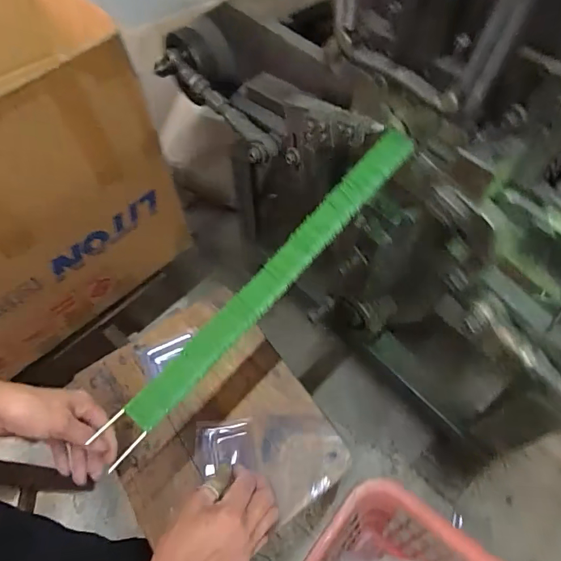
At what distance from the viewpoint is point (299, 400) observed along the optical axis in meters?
0.569

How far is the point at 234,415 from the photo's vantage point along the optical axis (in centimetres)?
55.5

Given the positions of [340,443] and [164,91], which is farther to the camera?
[164,91]

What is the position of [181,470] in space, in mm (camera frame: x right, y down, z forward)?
(-120, 231, 523)

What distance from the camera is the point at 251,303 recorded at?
0.428m

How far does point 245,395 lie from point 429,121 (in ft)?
1.303

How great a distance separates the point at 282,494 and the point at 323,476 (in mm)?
54

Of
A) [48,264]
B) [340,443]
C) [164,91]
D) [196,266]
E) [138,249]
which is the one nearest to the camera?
[340,443]

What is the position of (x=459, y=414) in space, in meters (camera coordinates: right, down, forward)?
(0.349, 0.262, 0.833)

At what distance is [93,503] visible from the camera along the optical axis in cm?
93.3

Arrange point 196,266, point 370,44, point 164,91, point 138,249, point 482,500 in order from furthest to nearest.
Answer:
1. point 196,266
2. point 164,91
3. point 482,500
4. point 138,249
5. point 370,44

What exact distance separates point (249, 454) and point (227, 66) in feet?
2.066

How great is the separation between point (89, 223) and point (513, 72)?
628mm

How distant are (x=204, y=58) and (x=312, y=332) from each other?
0.661 meters

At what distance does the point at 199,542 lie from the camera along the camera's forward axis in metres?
0.387

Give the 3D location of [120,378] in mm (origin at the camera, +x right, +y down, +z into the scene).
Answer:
(-220, 135, 596)

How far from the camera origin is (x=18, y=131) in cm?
54.8

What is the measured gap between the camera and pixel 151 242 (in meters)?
0.846

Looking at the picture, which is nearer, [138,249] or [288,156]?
[288,156]

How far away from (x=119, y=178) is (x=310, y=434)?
49.9 centimetres

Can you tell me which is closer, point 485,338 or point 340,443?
point 340,443

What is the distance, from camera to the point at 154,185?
2.543ft

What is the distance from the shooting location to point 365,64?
43.2 centimetres
